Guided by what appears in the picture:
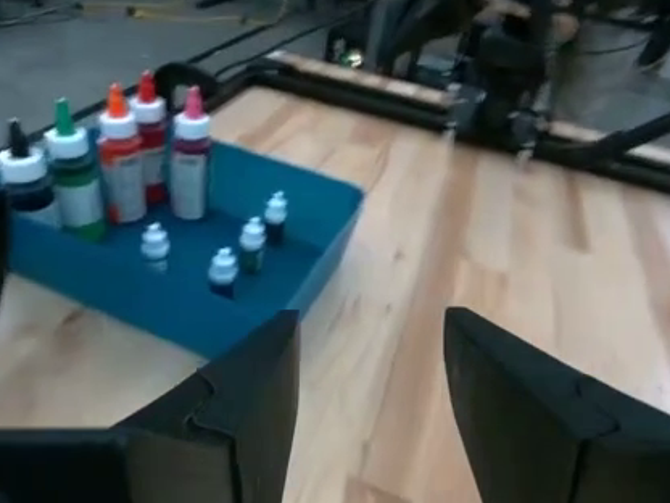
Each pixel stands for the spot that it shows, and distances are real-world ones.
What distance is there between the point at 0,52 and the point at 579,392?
3.590 m

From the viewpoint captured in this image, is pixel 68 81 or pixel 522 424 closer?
pixel 522 424

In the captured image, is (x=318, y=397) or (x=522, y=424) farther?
(x=318, y=397)

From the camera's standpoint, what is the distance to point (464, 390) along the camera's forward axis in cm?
9.3

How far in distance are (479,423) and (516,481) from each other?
0.043 feet

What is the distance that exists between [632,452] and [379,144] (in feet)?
2.235

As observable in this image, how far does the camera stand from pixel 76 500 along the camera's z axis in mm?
36

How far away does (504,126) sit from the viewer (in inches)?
28.90

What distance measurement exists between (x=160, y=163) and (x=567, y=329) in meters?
0.396

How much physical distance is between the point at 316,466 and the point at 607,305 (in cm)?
33.0

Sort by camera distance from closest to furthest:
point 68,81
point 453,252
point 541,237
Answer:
point 453,252 → point 541,237 → point 68,81

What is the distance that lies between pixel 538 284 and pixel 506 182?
8.17 inches

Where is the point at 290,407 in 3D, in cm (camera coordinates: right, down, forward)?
(-0.8, 2.7, 9.2)

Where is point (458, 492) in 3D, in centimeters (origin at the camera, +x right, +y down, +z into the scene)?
(7.4, 14.5, 31.7)

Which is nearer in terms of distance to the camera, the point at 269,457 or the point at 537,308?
the point at 269,457

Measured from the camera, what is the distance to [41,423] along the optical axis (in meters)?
0.308

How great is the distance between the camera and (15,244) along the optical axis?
371 mm

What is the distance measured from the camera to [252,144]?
65.3cm

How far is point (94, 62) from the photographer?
2961mm

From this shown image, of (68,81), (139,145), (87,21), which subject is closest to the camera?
(139,145)

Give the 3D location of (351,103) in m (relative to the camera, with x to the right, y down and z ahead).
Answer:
(0.026, -0.227, 0.801)

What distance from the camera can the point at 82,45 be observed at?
3154 millimetres

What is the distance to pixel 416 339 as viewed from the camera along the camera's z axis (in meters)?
0.417
